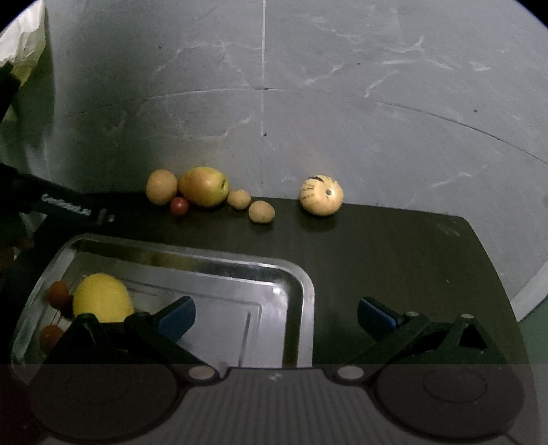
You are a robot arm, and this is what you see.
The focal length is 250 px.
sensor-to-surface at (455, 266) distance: 256 mm
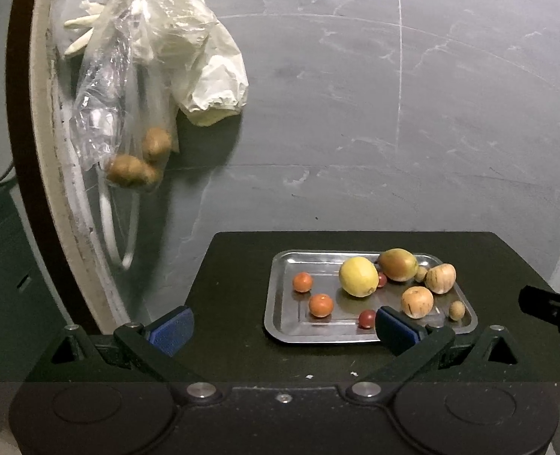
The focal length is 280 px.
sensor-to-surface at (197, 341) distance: 334 mm
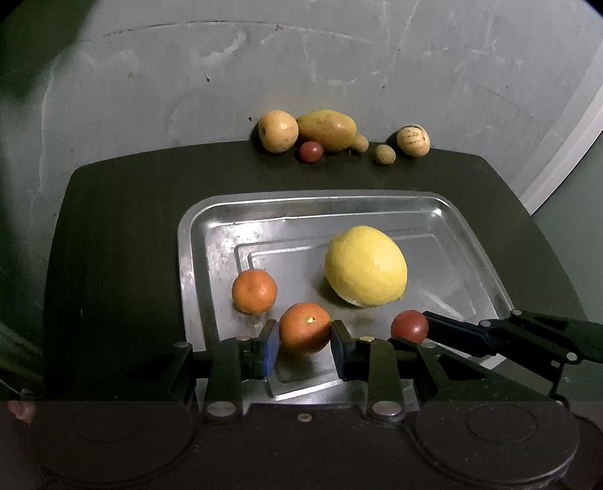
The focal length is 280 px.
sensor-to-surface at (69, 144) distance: 202 mm
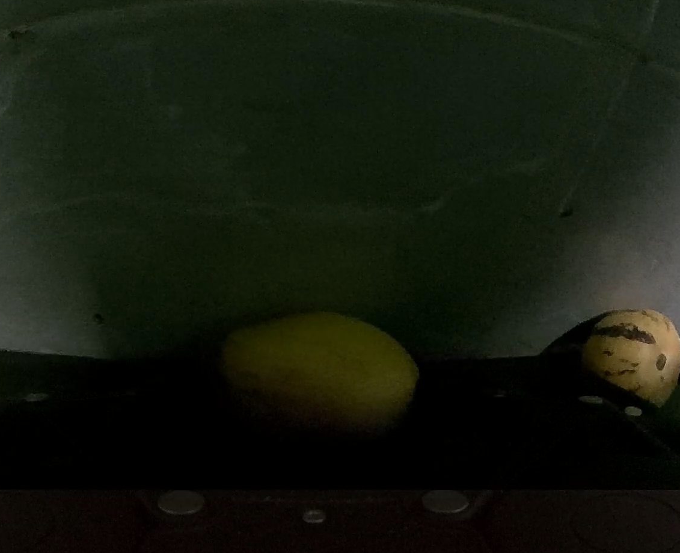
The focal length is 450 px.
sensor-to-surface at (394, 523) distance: 58 mm
